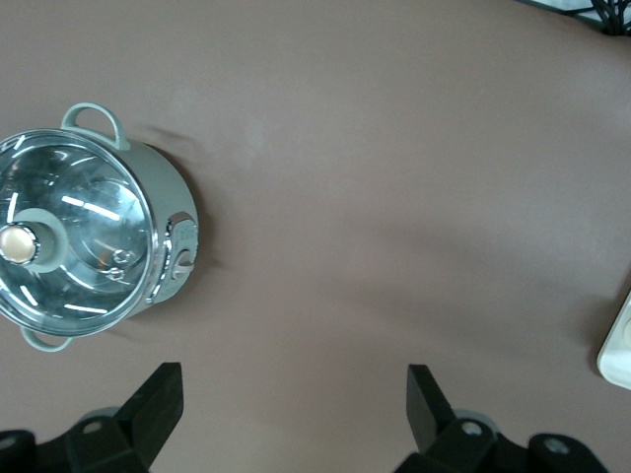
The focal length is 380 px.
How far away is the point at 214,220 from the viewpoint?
1.834 ft

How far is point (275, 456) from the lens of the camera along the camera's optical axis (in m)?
0.604

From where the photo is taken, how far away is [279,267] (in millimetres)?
561

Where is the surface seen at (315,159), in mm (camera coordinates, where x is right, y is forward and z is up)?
(-5, 534, 114)

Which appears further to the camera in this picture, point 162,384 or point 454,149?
point 454,149

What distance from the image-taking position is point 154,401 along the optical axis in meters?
0.127

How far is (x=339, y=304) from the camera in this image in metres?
0.560

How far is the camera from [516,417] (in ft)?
1.840

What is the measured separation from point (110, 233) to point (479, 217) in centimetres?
50.7

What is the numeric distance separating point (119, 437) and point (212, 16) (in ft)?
1.819

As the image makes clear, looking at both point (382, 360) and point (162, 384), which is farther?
point (382, 360)

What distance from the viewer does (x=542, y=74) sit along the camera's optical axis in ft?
1.616

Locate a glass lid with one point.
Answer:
[69, 246]

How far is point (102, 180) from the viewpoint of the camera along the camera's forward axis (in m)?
0.512

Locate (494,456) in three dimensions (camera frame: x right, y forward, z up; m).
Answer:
(0.045, 0.097, -0.055)

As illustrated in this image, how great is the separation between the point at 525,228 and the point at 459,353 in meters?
0.201

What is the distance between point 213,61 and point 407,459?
1.826 ft

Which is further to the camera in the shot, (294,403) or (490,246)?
(294,403)
